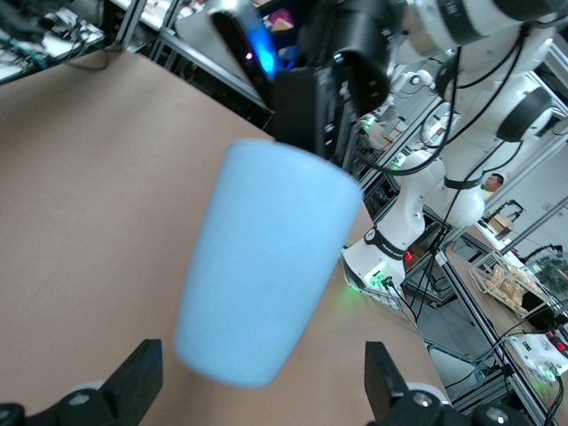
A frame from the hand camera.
range to the point at (328, 124) (cm)	23.9
range to the point at (97, 50) (cm)	112.8
depth at the point at (195, 156) (cm)	100.5
range to the point at (247, 141) (cm)	20.1
the point at (382, 312) depth from viewpoint (cm)	97.6
the point at (247, 175) ↔ the point at (140, 363) distance (cm)	10.8
the point at (247, 175) vs the point at (140, 363) farther	point at (247, 175)
